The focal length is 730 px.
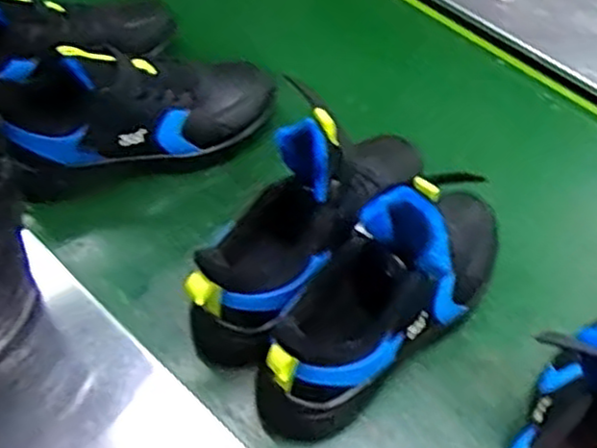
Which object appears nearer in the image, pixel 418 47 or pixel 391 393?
pixel 391 393

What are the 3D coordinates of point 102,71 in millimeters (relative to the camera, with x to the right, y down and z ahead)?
(-185, -144, 699)

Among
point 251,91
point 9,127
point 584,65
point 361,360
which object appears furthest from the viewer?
point 584,65

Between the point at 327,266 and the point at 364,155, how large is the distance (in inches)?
7.92

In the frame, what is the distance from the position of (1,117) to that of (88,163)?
0.088 meters

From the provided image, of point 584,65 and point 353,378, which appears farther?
point 584,65

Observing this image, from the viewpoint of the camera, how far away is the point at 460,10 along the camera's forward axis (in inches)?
35.09

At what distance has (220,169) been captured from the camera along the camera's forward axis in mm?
783

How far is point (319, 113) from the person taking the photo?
562 millimetres

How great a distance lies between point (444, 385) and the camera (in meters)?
0.621

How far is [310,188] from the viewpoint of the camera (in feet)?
2.008

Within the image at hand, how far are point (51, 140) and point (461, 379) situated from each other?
0.437 metres

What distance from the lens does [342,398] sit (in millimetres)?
573

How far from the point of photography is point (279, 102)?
0.747 m

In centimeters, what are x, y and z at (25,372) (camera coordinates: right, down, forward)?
(-22.3, 12.2, 60.6)

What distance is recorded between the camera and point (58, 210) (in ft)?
2.333

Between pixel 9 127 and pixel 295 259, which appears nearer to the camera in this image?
pixel 295 259

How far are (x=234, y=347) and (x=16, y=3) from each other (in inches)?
18.12

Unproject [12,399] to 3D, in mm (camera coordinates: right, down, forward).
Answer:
(-235, 144, 608)

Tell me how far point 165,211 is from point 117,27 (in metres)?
0.219

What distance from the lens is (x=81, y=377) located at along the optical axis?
0.612m

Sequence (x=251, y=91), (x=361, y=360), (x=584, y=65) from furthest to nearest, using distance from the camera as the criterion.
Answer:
(x=584, y=65) > (x=251, y=91) > (x=361, y=360)

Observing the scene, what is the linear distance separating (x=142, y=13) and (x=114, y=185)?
239 millimetres
